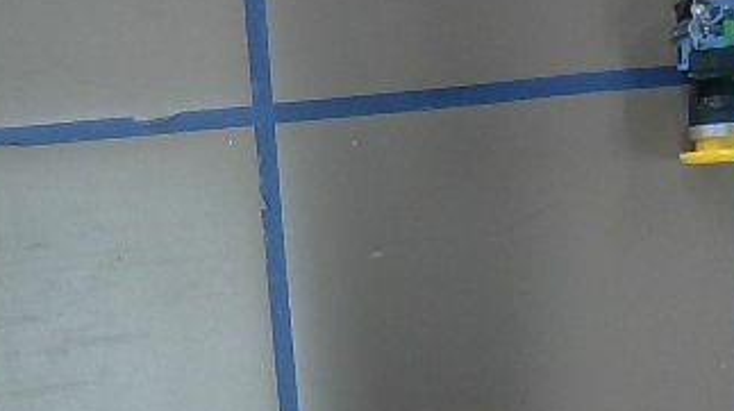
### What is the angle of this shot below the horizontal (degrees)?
82°

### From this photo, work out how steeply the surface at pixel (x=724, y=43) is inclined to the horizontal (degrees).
7°

